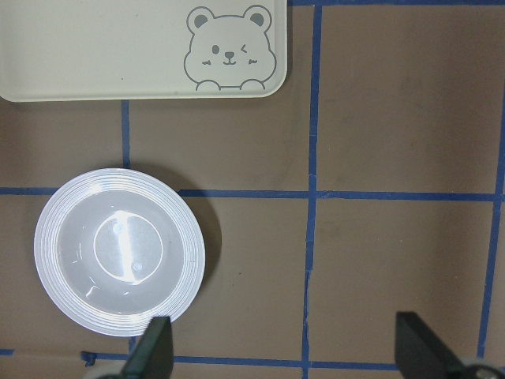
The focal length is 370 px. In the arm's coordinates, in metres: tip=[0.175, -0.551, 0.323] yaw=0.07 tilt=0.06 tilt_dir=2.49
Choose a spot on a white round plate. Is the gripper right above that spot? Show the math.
White round plate: pixel (120, 250)
Spot straight below the gripper: (275, 215)
Offset right in the picture ≈ -0.212 m
Offset up in the picture ≈ -0.045 m
Picture right, in the arm's axes = (cos(yaw), sin(yaw)) = (cos(0.07), sin(0.07)) = (0.998, 0.070)
Picture up, in the arm's axes = (-sin(yaw), cos(yaw)) = (-0.070, 0.998)
Move = offset right * picture right + offset up * picture up = -0.212 * (0.998, 0.070) + (-0.045) * (-0.070, 0.998) = (-0.208, -0.060) m
Target = tip + move = (0.175, -0.551) + (-0.208, -0.060) = (-0.033, -0.611) m
Distance to move = sqrt((-0.208)^2 + (-0.060)^2) = 0.216 m
Lined up (within 0.02 m)? 0.216 >= 0.02, so no
